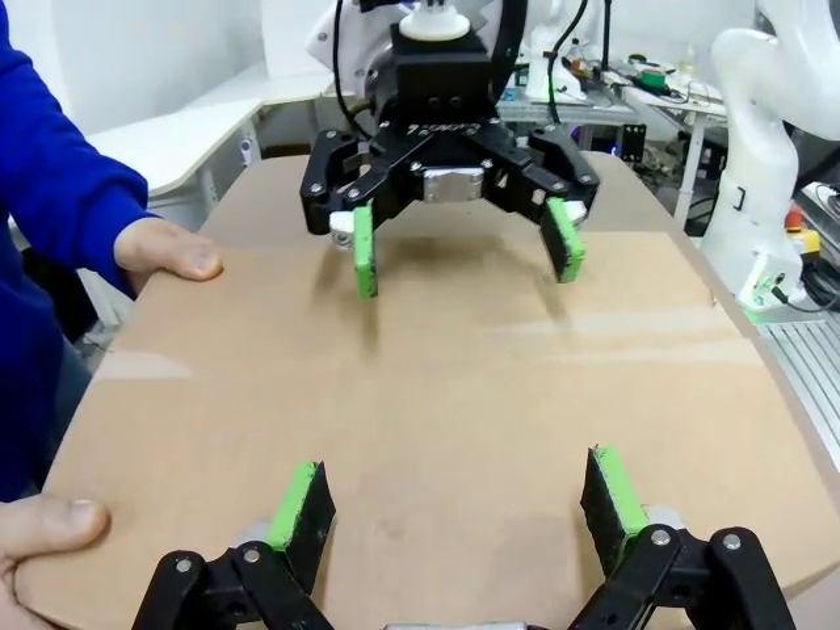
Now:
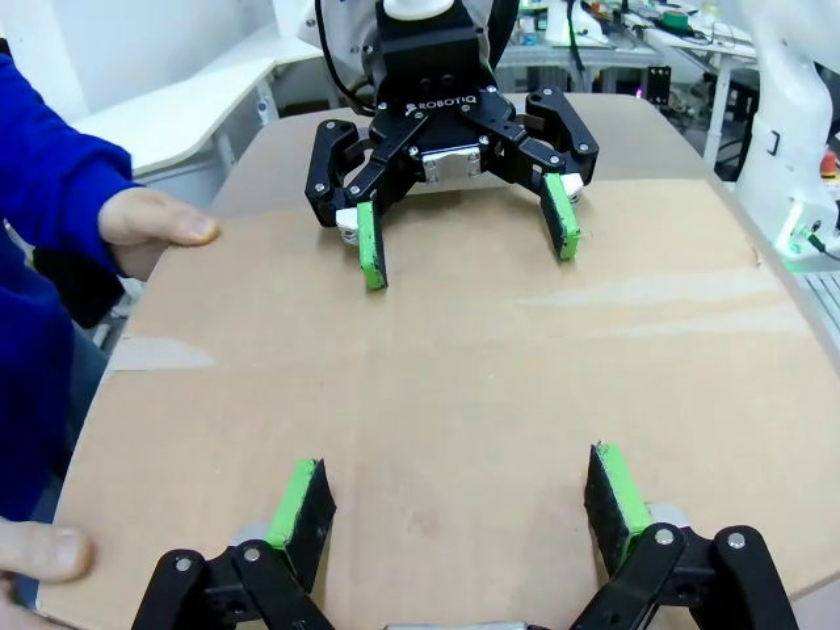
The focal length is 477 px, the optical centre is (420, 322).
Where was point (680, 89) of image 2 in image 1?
[655, 147]
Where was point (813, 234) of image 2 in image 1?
[776, 286]
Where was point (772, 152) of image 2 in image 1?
[737, 208]
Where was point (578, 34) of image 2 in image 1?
[557, 91]
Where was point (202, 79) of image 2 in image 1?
[191, 113]
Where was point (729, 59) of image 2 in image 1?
[703, 118]
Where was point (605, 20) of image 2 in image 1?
[585, 77]
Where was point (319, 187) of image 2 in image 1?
moved
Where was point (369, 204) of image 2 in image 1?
moved
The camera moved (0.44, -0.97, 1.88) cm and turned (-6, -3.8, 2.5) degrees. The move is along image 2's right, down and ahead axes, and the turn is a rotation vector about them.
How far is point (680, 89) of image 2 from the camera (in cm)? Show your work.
Match in image 1: (655, 147)
Lens distortion: too large to triangulate
Depth ≈ 281.9 cm
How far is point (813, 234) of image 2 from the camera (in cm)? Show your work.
Match in image 1: (776, 286)
Lens distortion: too large to triangulate
Depth ≈ 50.7 cm
